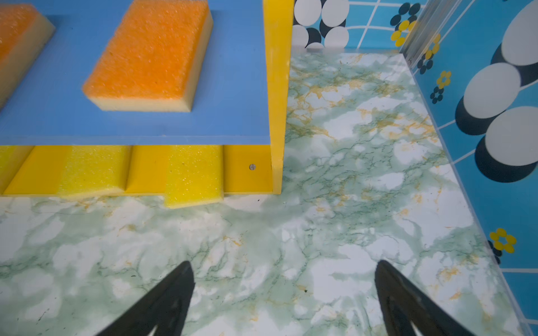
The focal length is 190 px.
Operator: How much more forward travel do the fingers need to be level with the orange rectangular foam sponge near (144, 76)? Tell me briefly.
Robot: Close to 9.5cm.
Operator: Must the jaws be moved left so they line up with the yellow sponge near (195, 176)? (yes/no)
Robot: yes
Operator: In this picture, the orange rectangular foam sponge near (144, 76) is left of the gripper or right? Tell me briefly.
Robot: Should be left.
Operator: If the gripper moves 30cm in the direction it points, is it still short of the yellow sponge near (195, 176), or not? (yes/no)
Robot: no
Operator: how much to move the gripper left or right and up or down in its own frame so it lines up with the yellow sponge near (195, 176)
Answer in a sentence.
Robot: The gripper should go 11.3cm left and 3.7cm down.
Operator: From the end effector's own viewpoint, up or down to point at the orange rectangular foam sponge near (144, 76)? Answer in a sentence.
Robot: The answer is up.
